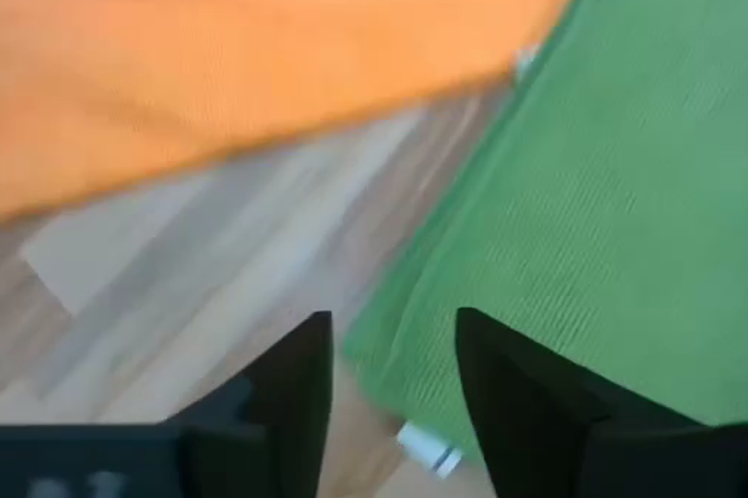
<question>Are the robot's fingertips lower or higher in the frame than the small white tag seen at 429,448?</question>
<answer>higher</answer>
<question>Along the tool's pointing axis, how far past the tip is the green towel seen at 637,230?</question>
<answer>6.8 cm</answer>
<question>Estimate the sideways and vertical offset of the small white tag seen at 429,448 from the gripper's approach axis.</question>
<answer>right: 1.7 cm, down: 6.3 cm</answer>
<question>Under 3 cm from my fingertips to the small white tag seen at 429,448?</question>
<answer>no</answer>
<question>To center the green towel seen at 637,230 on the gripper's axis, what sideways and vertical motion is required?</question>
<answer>right: 9.5 cm, up: 0.3 cm</answer>
